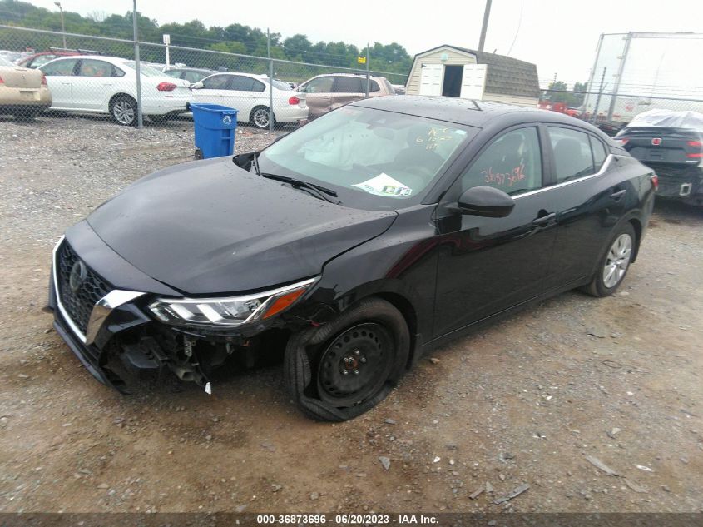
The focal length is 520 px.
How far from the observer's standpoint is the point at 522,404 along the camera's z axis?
10.5 ft

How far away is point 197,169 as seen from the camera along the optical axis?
3.65m

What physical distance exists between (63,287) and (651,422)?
3485 millimetres

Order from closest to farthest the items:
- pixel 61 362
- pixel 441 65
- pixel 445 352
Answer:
pixel 61 362
pixel 445 352
pixel 441 65

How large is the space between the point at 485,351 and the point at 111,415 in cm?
243

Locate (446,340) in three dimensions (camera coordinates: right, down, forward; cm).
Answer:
(60, 49, 332)

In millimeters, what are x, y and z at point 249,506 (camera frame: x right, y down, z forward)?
(-448, 1064, 2285)

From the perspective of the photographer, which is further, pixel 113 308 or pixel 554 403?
pixel 554 403

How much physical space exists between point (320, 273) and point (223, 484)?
106 cm

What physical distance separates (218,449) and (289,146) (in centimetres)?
224

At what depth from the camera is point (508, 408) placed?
3131 millimetres

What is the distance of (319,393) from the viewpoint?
2746mm

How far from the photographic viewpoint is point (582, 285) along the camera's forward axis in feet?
14.8

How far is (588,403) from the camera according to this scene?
324 cm

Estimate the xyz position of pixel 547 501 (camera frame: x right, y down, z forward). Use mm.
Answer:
(926, 1127, 2471)

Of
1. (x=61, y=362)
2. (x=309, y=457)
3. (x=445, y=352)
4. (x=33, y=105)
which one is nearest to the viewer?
(x=309, y=457)

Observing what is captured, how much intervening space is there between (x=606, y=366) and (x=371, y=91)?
12.6m

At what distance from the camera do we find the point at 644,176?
473cm

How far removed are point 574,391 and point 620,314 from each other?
1582 mm

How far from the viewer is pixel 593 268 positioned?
447 centimetres

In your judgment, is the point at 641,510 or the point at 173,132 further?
the point at 173,132

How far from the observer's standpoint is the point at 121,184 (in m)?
7.39

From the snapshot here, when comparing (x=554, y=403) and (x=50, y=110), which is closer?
(x=554, y=403)
